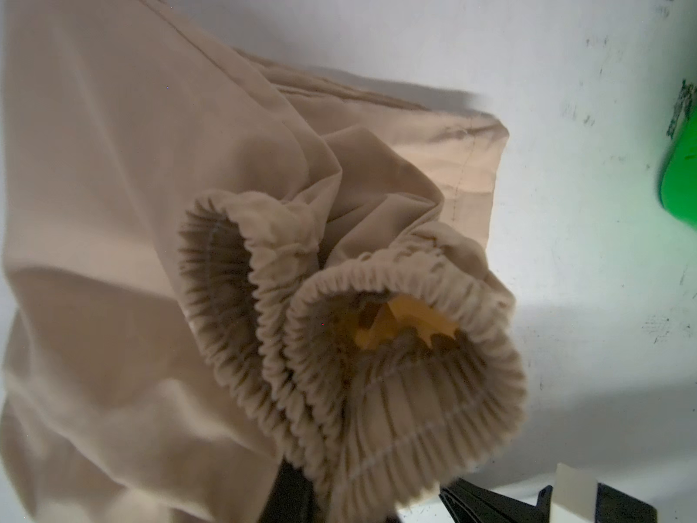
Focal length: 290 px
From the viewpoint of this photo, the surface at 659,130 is 28.8 cm away.
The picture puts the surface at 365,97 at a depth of 19.8 cm.
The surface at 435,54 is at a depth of 21.0 cm.
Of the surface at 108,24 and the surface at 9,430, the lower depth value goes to the surface at 108,24.
